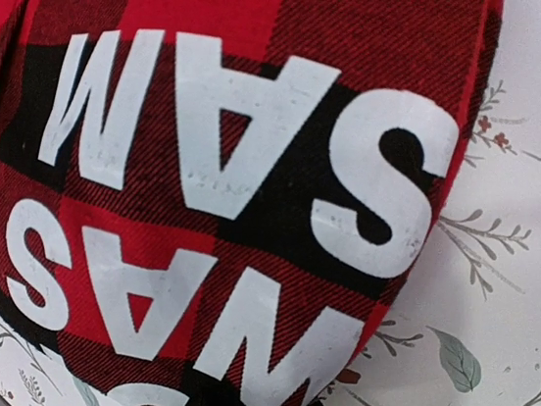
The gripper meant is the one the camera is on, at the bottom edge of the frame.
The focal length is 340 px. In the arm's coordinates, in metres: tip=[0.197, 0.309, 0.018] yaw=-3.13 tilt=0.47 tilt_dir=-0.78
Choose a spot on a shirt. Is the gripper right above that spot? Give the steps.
Shirt: at (190, 191)
Going straight down, the gripper lands at: (252, 404)
Offset right in the picture ≈ -0.004 m
Offset up in the picture ≈ 0.063 m
Picture right, in the arm's axes = (cos(yaw), sin(yaw)) = (cos(-3.13), sin(-3.13)) = (-1.000, -0.012)
Picture up, in the arm's axes = (-sin(yaw), cos(yaw)) = (0.012, -1.000)
Move = offset right × picture right + offset up × picture up = -0.004 × (-1.000, -0.012) + 0.063 × (0.012, -1.000) = (0.005, -0.063) m
New position = tip + move = (0.197, 0.309) + (0.005, -0.063) = (0.202, 0.246) m
Length of the move = √(0.005² + (-0.063)²) = 0.063 m
Lined up (within 0.02 m)? 0.063 ≥ 0.02, so no
